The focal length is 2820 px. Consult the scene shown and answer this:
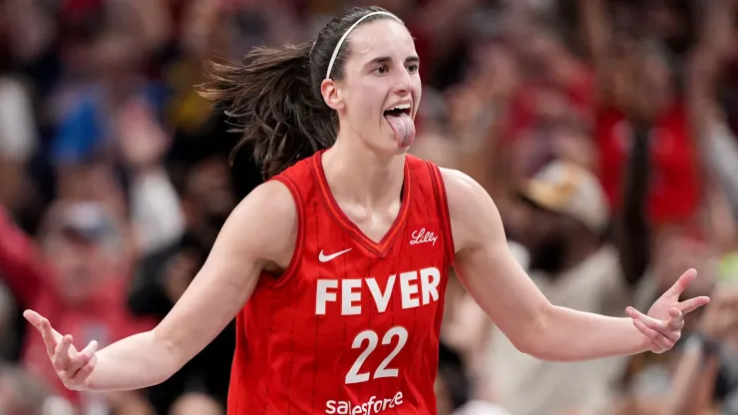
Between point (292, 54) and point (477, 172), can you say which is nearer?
point (292, 54)

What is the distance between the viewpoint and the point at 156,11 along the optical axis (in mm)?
18891

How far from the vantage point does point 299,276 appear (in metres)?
8.12

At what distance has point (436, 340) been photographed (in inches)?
338

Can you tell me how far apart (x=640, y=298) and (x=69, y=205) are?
4.47 meters

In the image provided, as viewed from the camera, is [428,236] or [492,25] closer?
[428,236]

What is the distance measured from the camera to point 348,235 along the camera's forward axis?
26.9ft

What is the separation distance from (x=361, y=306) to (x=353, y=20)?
859 millimetres

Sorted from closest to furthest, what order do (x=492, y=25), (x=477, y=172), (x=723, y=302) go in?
(x=723, y=302)
(x=477, y=172)
(x=492, y=25)

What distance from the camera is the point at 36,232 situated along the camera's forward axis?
54.0 feet

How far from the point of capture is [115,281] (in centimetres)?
1411

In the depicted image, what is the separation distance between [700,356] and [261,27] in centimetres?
751

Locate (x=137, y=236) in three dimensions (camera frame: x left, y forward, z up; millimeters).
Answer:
(1300, 15812, -165)

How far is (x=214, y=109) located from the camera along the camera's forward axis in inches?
382

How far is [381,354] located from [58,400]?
15.4 feet

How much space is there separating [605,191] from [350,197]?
26.1 feet

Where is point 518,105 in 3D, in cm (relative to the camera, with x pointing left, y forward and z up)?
(-92, 1745, 63)

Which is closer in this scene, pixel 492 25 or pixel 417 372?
pixel 417 372

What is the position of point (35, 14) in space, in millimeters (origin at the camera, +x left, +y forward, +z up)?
(2258, 19094, 1306)

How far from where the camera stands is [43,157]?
57.4ft

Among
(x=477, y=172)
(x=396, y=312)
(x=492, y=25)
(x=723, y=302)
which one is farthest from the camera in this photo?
(x=492, y=25)

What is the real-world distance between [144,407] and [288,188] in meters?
4.67

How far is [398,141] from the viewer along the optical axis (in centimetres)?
803
